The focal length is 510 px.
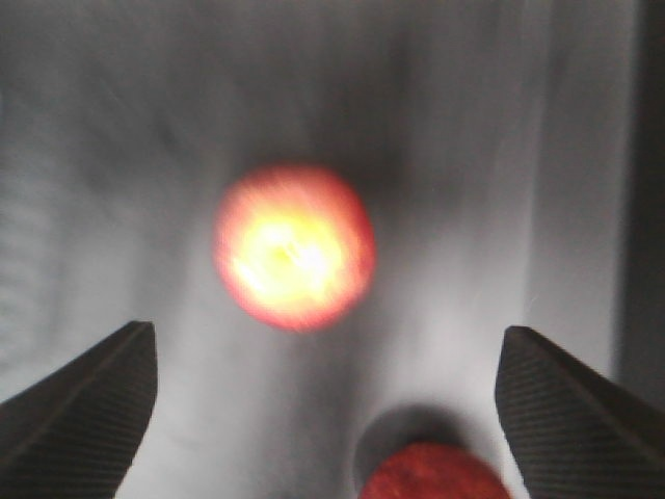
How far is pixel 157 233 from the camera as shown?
0.27m

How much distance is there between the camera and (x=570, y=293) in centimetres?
25.0

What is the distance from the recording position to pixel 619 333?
0.808 feet

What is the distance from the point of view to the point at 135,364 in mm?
93

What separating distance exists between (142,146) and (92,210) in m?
0.04

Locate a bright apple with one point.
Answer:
(293, 245)

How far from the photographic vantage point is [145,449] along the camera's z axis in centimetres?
23.3

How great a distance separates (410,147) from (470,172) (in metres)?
0.03

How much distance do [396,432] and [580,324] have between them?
0.340 ft

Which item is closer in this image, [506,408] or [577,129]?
[506,408]

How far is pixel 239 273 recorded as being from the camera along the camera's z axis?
0.20 m

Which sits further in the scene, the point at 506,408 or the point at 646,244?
the point at 646,244

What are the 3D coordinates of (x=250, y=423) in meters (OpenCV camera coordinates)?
(-0.047, 0.099, 0.264)

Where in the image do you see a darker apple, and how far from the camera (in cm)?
(436, 476), 22.4 cm

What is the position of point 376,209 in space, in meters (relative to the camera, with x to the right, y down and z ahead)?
(0.018, -0.011, 0.262)

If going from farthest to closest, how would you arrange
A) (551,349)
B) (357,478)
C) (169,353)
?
(357,478) > (169,353) > (551,349)

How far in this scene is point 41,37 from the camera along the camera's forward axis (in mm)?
285

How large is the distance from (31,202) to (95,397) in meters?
0.24

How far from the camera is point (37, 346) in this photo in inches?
10.84
